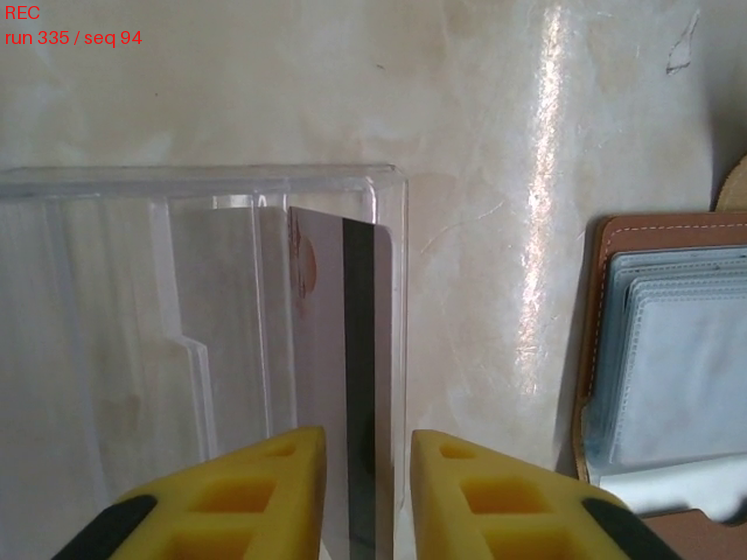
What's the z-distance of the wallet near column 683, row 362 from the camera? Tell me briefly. Around 136 millimetres.
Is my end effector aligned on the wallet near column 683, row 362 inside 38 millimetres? no
